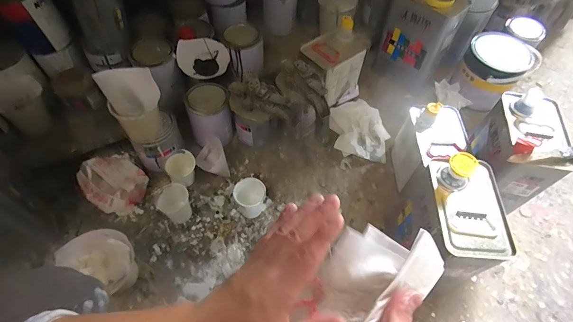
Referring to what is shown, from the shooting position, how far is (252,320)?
0.805 ft

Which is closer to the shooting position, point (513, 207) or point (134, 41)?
point (513, 207)

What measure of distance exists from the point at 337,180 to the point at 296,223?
0.56 metres

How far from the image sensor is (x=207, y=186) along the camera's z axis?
0.81 m

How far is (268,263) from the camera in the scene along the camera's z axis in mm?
271

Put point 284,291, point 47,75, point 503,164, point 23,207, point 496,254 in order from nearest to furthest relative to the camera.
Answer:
point 284,291 < point 496,254 < point 503,164 < point 23,207 < point 47,75

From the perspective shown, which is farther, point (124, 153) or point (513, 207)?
point (124, 153)

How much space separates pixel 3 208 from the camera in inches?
24.13

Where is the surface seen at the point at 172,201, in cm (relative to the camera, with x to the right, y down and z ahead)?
(-24.3, 8.7, 71.4)

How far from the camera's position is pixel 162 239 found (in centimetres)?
73.5

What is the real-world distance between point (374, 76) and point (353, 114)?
20.2 centimetres

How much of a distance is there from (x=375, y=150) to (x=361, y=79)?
0.29 metres

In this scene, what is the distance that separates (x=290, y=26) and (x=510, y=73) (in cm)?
62.0

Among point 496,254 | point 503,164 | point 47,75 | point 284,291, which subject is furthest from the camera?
point 47,75

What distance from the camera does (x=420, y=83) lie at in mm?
948

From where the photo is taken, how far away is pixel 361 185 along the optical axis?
824 mm

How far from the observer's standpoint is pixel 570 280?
0.71m

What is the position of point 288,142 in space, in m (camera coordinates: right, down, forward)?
(0.006, -0.048, 0.871)

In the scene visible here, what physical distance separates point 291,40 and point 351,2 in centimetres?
21.9

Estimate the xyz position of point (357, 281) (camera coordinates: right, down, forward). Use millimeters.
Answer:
(64, 109, 302)

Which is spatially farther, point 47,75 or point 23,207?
point 47,75

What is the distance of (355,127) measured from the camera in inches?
33.62

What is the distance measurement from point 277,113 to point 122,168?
0.38 m
